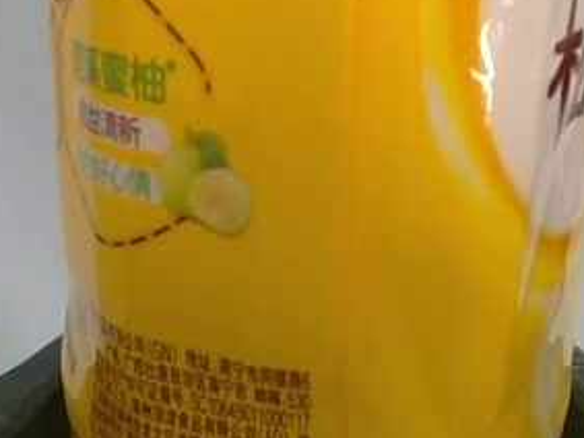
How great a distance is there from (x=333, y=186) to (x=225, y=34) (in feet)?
0.049

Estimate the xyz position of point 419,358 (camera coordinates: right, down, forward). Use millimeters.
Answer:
(12, 13, 72)

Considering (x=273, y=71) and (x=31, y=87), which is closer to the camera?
(x=273, y=71)

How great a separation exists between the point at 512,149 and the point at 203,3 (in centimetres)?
2.8

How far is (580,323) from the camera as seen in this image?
0.300m

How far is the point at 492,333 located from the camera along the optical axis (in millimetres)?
74

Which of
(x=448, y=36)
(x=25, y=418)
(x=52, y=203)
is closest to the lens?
(x=448, y=36)

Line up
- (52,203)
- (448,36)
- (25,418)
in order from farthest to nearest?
1. (52,203)
2. (25,418)
3. (448,36)

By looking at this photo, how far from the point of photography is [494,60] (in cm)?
6.5

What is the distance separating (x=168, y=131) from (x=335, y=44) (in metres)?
0.016

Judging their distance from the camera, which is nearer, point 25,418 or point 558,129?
point 558,129

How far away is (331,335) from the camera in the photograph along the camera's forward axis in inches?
2.77

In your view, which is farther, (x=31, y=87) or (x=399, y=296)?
(x=31, y=87)

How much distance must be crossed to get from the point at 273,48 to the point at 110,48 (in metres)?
0.014

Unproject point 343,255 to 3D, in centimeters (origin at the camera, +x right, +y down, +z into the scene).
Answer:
(0.4, 0.3, 6.8)

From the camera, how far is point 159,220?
0.231ft

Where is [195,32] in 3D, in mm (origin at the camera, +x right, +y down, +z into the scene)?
(-8, -15, 64)

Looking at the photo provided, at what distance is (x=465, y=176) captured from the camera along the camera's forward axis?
6.7 cm

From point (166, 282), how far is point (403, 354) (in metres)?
0.022

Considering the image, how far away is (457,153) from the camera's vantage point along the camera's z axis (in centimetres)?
6.6

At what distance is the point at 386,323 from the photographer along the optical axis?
70mm

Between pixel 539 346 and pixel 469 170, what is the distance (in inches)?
0.97

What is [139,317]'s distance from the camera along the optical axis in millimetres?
76
